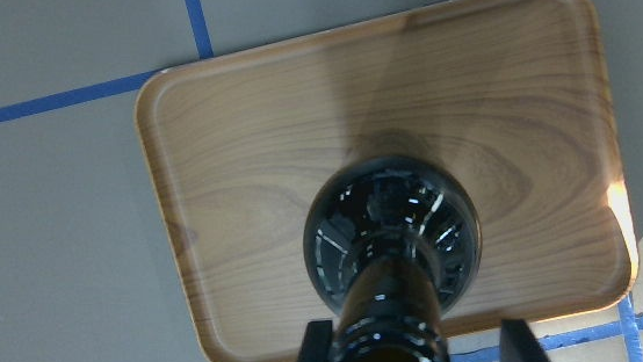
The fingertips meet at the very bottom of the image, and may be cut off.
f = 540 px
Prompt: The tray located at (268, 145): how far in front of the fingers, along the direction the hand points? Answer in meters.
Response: 0.214 meters in the pointing direction.

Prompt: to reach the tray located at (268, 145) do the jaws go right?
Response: no

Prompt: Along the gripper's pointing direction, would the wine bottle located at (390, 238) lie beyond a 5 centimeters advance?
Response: no

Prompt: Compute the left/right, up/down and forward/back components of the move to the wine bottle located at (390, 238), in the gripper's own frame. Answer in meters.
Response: Move 0.007 meters left, 0.028 meters up and 0.024 meters forward.

